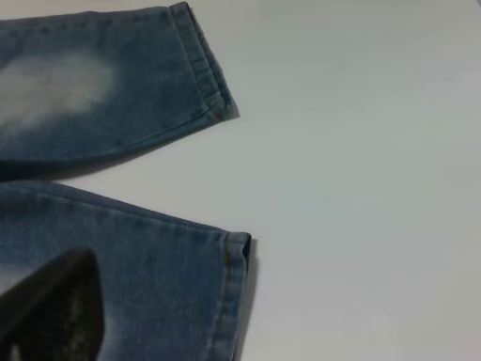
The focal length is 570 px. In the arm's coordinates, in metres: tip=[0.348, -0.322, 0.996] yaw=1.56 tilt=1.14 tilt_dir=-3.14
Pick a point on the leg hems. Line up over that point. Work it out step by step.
Leg hems: pixel (210, 78)
Going straight down, the gripper lands: below the picture
Gap right in the picture ≈ -0.082 m
Gap up in the picture ≈ 0.348 m
Picture right, in the arm's axes = (cos(yaw), sin(yaw)) = (cos(1.56), sin(1.56)) = (0.011, 1.000)
Picture up, in the arm's axes = (-sin(yaw), cos(yaw)) = (-1.000, 0.011)
Move = gap right × picture right + gap up × picture up = -0.082 × (0.011, 1.000) + 0.348 × (-1.000, 0.011) = (-0.349, -0.078) m
New position = tip + move = (0.348, -0.322) + (-0.349, -0.078) = (-0.001, -0.400) m
Length of the move = √((-0.349)² + (-0.078)²) = 0.358 m
Lined up already (within 0.02 m)? 0.358 ≥ 0.02, so no
